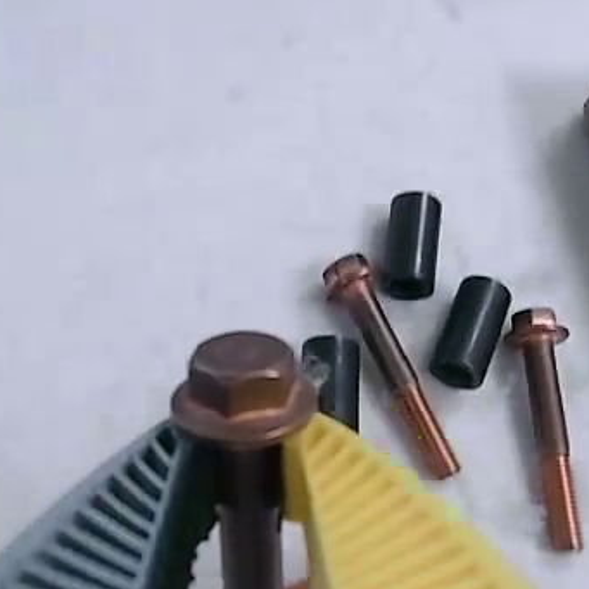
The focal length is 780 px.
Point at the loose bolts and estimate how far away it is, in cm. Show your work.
Pixel: (389, 363)
Edge pixels: (339, 260), (437, 479)
Apparent size = sqrt((437 - 339)^2 + (479 - 260)^2) = 240 px
Real size: about 7.2 cm
Distance = focal length * real size / apparent size = 780 * 7.2 / 240 = 23.4 cm
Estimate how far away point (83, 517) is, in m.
0.097
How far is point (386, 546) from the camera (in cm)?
9.5
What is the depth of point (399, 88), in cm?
28.8
